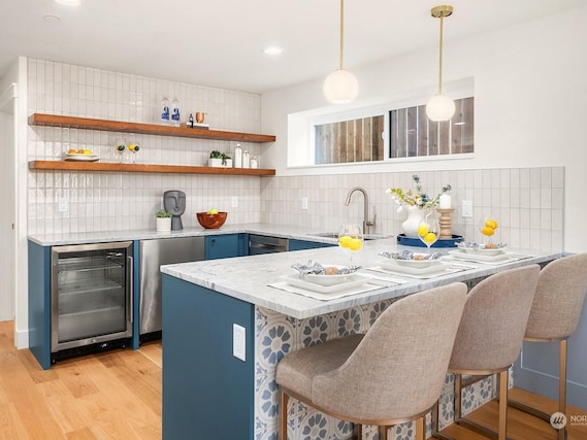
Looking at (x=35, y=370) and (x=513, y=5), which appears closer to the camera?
(x=513, y=5)

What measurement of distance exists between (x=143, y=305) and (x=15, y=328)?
40.8 inches

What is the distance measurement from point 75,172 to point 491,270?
133 inches

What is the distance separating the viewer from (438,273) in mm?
1998

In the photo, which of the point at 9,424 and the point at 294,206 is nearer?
the point at 9,424

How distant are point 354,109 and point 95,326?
2.87 meters

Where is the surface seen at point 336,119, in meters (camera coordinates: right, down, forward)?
(0.43, -0.99, 4.56)

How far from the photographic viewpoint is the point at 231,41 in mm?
3340

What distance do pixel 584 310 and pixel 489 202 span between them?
2.81 feet

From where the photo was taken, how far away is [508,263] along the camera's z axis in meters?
2.30

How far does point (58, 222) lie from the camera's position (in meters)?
3.90

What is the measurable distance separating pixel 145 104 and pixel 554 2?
132 inches

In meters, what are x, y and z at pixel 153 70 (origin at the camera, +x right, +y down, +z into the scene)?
(-1.24, -1.32, 4.12)

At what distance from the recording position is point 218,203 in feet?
15.9

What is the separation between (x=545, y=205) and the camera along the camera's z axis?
2.82 m

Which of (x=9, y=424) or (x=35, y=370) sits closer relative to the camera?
(x=9, y=424)

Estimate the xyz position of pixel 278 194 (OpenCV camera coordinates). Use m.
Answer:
(-0.16, -0.27, 4.96)

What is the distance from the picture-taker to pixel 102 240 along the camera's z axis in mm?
3491

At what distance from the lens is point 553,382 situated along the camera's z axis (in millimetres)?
2786

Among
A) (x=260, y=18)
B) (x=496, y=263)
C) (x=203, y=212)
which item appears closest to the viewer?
(x=496, y=263)

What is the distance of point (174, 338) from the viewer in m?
2.07

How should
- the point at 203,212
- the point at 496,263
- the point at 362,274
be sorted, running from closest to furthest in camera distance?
the point at 362,274 → the point at 496,263 → the point at 203,212

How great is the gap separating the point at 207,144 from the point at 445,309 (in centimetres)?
376
